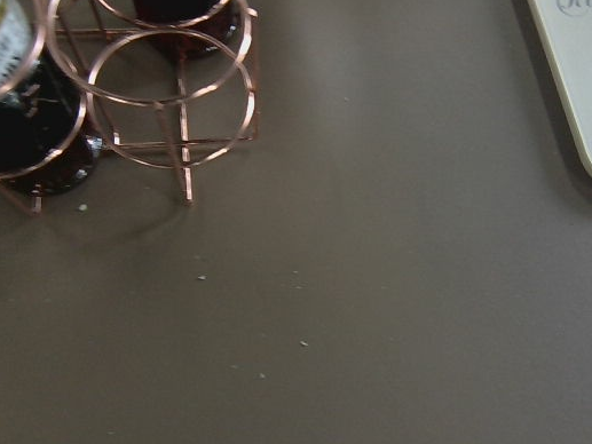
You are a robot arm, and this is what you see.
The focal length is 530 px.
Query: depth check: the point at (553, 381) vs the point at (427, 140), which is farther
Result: The point at (427, 140)
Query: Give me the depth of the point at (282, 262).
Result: About 12.6 in
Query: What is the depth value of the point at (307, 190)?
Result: About 13.3 in
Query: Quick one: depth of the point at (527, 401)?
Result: About 12.0 in
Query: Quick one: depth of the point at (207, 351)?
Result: About 11.8 in
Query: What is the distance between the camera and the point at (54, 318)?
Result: About 11.7 in
